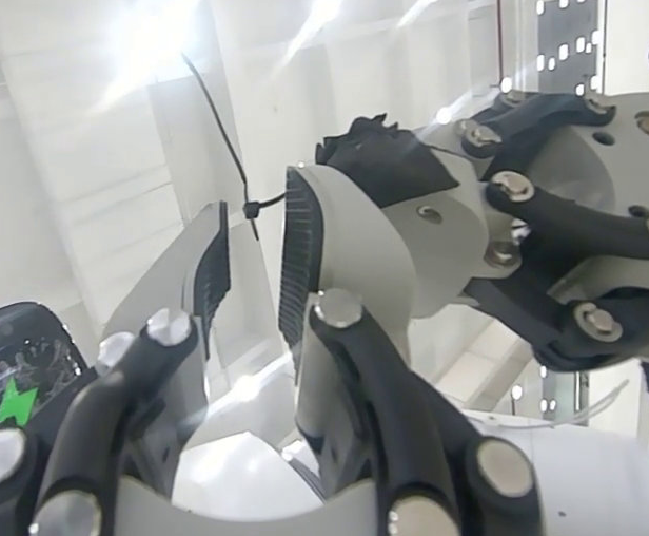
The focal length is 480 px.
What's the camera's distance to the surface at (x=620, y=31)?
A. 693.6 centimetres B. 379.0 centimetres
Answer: A
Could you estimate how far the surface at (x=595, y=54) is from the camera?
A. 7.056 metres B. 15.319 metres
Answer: A
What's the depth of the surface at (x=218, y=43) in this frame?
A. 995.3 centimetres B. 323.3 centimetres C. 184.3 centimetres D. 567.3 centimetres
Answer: D
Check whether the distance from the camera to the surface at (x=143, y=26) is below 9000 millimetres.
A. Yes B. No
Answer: A
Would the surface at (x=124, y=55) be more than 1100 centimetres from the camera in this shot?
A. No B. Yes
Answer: A
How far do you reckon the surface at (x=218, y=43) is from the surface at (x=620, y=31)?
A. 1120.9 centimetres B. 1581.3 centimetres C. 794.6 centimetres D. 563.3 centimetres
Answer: D
